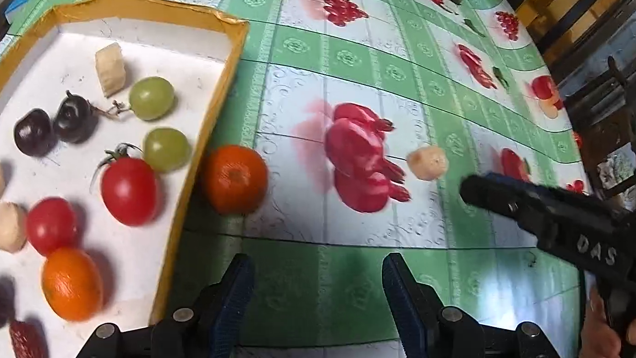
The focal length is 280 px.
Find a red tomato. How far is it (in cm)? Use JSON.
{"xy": [128, 186], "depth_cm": 10.9}
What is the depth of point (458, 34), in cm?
36.9
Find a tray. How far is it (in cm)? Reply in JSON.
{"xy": [192, 45], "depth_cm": 17.2}
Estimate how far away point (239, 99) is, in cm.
18.2
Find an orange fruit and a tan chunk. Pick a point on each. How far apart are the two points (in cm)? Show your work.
Orange fruit: at (233, 174), depth: about 12.9 cm
Tan chunk: at (108, 60), depth: about 12.6 cm
Offset across the image: about 11.4 cm
Depth offset = 12.9 - 12.6 = 0.3 cm
Distance = sqrt(offset across the image^2 + depth offset^2) = sqrt(11.4^2 + 0.3^2) = 11.4 cm
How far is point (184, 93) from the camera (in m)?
0.166
